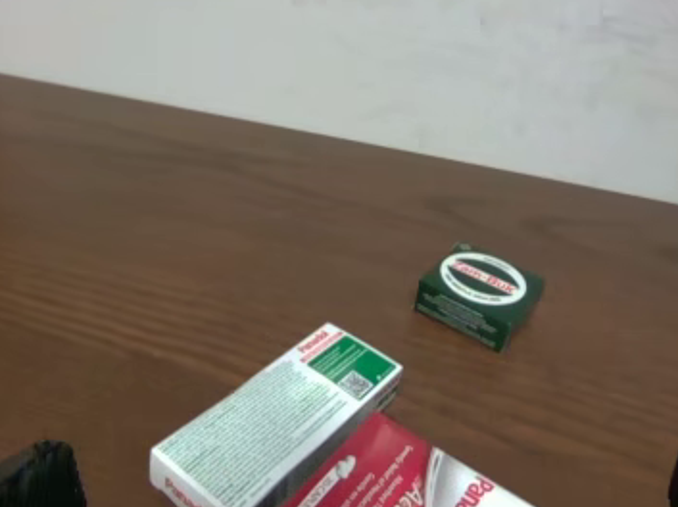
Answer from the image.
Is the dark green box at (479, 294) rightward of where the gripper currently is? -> yes
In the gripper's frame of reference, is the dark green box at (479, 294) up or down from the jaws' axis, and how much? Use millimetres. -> down by 121
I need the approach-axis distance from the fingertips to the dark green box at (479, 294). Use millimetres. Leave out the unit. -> 262
